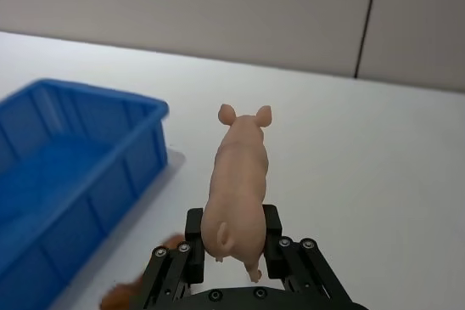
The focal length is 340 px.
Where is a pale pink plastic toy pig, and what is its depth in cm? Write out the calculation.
Pixel: (240, 171)
Edge pixels: (210, 190), (265, 193)
Apparent size = √((265 − 210)² + (193 − 190)²) = 55 px
Actual size ≈ 2.7 cm
Depth = focal length × actual size ÷ apparent size = 340 × 2.7 ÷ 55 = 16.7 cm
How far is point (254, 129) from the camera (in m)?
0.19
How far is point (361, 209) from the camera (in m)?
0.30
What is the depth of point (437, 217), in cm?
29.1
